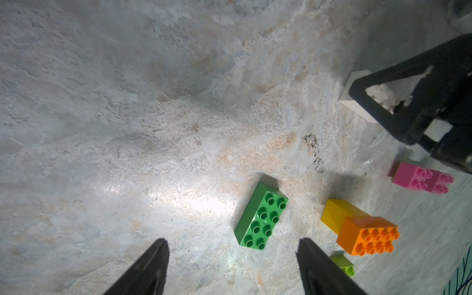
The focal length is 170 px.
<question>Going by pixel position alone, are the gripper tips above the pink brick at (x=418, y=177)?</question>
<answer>No.</answer>
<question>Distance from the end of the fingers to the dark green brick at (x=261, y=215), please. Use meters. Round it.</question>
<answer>approx 0.09 meters</answer>
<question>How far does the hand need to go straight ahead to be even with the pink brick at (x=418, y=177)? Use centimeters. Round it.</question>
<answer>The pink brick at (x=418, y=177): 13 centimeters.</answer>
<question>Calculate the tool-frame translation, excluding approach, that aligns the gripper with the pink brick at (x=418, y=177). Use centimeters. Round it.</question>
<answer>To center the pink brick at (x=418, y=177) on the tool axis, the gripper moves 26 centimeters to the right and 5 centimeters down.</answer>
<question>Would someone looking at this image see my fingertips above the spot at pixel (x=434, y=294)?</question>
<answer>Yes.</answer>
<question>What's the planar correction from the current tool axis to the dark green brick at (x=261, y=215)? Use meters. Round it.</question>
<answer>The alignment correction needed for the dark green brick at (x=261, y=215) in the end effector's frame is 0.03 meters to the right and 0.05 meters down.</answer>
